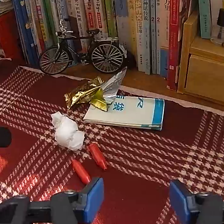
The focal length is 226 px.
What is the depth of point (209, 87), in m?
0.354
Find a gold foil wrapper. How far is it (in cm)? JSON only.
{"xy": [92, 94], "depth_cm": 35.9}
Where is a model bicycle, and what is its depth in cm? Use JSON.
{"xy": [83, 51], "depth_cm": 44.2}
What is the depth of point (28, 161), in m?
0.292
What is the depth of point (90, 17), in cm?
38.7
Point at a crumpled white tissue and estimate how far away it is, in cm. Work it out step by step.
Location: (67, 132)
Edge pixels: (58, 144), (73, 120)
Apparent size = sqrt((73 - 58)^2 + (144 - 120)^2) = 28 px
Actual size ≈ 3.9 cm
Depth = focal length * actual size / apparent size = 226 * 3.9 / 28 = 31.5 cm
